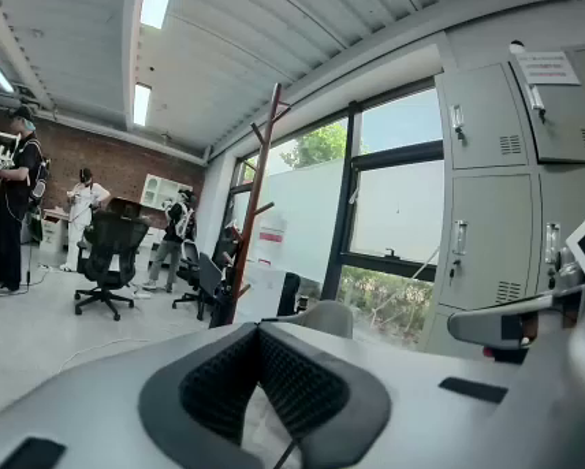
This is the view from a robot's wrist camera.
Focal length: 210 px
Distance (the spot at (84, 208), the coat stand at (254, 196)): 293 cm
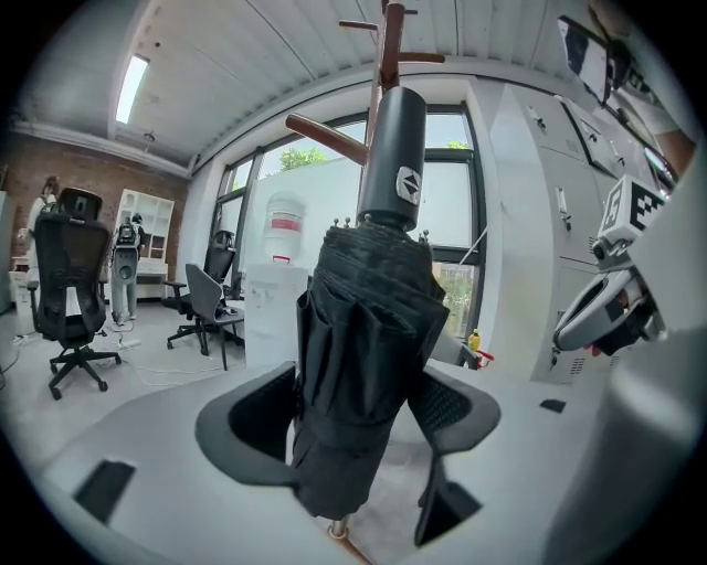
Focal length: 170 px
Distance (the spot at (441, 136), the spot at (310, 161)): 138 cm
